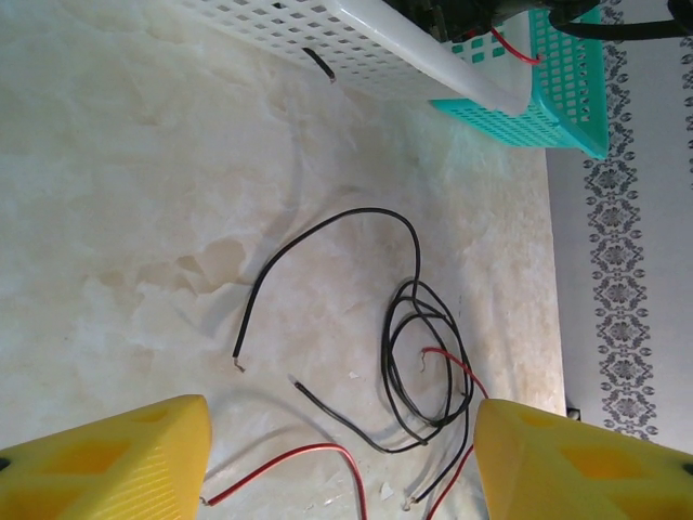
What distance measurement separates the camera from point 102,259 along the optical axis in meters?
0.182

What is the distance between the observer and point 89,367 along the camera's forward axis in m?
0.176

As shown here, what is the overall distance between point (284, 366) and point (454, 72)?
18.4 centimetres

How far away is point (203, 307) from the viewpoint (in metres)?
0.216

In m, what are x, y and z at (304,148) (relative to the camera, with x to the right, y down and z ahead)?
(-0.022, -0.074, 0.276)

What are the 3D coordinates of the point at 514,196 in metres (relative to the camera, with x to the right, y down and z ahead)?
(0.227, -0.086, 0.549)

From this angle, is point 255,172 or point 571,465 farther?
point 255,172

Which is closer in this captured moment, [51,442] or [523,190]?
[51,442]

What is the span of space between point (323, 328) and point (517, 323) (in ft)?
1.115

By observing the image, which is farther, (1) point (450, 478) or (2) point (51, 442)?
(1) point (450, 478)

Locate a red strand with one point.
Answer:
(288, 454)

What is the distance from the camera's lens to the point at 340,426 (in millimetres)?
284

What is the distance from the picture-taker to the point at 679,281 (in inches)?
24.02

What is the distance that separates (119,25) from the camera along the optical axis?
0.193 meters

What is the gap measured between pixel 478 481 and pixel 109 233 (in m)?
0.409

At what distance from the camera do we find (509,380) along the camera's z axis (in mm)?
499

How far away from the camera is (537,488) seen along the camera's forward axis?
6.6 cm

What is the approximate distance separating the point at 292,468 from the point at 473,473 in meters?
0.247
